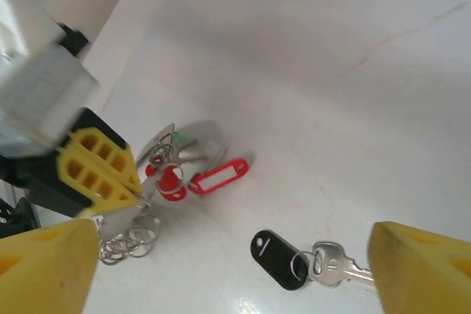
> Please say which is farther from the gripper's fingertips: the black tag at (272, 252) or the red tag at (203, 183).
the red tag
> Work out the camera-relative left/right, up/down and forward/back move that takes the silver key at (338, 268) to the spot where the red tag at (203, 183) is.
left 3 inches; up 1 inch; forward 3 inches
